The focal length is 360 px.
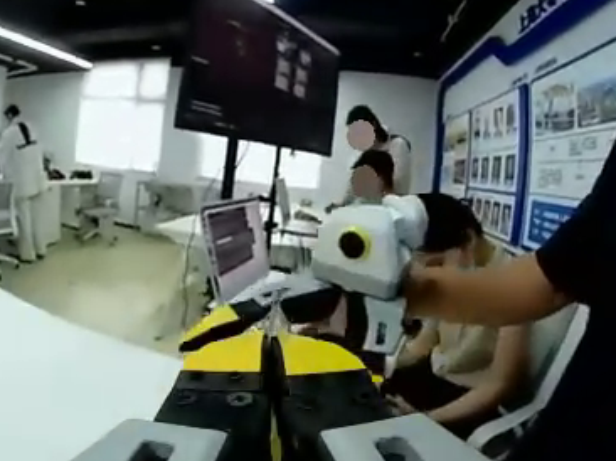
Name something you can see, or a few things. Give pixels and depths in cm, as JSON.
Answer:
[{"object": "big dark screen", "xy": [256, 64], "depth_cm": 73.6}, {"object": "yellow block", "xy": [305, 354], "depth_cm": 9.1}, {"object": "laptop", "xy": [233, 248], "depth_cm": 90.2}]

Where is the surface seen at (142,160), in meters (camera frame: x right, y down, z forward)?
(-2.398, -0.959, 4.701)

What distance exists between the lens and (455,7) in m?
2.666

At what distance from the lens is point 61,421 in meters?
0.427

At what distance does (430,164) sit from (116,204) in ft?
13.590

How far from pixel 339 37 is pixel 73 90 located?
171.19 inches

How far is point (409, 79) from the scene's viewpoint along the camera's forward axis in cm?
443.2

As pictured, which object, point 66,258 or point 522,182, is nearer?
point 522,182

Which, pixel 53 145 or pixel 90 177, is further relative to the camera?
pixel 53 145

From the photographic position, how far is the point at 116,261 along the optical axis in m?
3.386

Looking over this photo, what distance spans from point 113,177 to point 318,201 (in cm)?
273.2

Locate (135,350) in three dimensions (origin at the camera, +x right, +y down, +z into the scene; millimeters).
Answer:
(-382, 292, 721)

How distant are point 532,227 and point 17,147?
4051mm

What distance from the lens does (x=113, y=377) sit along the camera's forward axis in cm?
59.7

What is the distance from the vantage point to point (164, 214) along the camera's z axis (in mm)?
4677

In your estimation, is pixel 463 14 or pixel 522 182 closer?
pixel 522 182

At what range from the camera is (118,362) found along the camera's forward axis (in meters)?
0.653

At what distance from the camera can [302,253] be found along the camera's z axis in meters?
1.899
